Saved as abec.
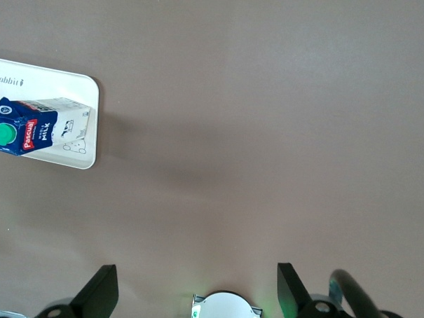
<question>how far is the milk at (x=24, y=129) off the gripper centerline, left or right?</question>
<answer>left by 31.0 cm</answer>
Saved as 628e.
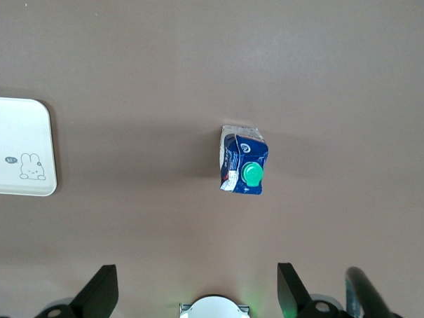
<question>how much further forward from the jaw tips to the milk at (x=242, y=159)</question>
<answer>~25.2 cm</answer>
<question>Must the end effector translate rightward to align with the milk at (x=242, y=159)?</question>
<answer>yes</answer>
